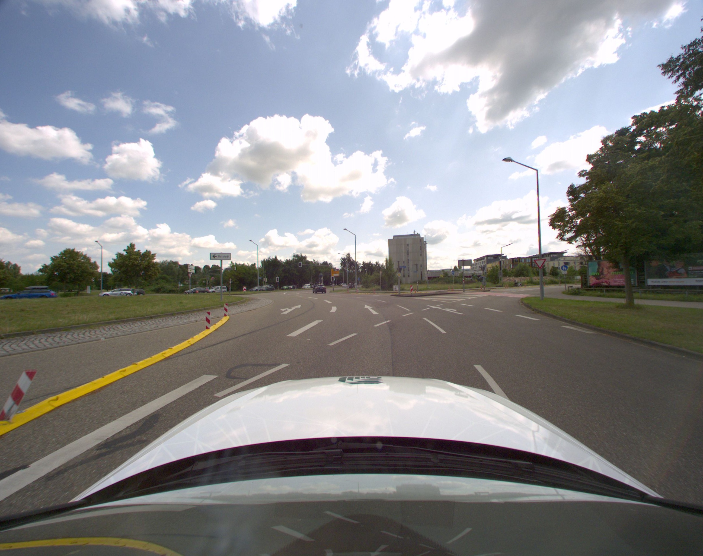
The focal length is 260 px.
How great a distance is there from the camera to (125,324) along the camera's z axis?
27.2 feet

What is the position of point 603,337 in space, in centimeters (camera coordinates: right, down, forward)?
(647, 156, 689)

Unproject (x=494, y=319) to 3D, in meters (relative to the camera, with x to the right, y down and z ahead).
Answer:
(5.14, 1.59, 9.83)

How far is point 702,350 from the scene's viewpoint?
5.15m

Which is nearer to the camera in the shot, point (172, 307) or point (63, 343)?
point (63, 343)

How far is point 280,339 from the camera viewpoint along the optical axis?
21.3 feet

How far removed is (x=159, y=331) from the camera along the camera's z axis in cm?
747

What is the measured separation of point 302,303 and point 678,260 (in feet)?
105

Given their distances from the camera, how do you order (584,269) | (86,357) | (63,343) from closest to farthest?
(86,357), (63,343), (584,269)

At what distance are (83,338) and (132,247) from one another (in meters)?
60.6

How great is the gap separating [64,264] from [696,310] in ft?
244

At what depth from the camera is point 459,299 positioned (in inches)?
860

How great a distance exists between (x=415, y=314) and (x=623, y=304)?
11487 millimetres

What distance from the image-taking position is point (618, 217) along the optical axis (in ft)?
39.7

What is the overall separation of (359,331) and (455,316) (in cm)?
485

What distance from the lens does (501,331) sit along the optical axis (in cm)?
766

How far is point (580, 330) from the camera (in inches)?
302

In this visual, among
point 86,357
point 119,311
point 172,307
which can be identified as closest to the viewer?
point 86,357

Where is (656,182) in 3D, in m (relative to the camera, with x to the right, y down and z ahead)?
(9.69, -3.01, 8.51)

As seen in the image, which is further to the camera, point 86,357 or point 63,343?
point 63,343

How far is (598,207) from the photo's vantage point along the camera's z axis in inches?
500

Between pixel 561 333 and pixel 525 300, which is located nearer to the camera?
pixel 561 333

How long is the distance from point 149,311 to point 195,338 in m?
6.01
